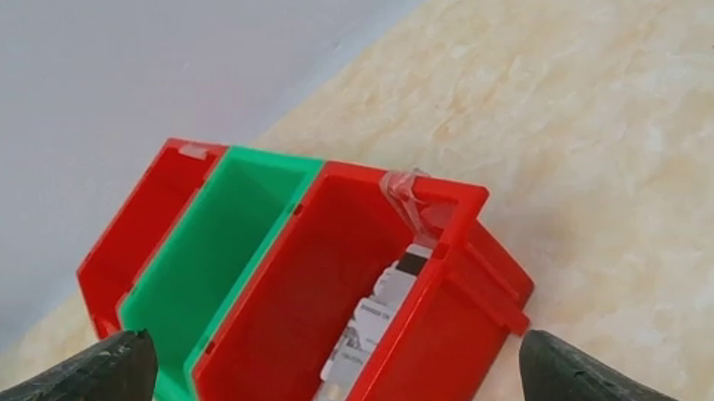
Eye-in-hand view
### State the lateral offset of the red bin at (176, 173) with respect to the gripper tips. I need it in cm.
14.3 cm to the left

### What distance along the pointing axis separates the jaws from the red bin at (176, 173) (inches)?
Around 12.9 in

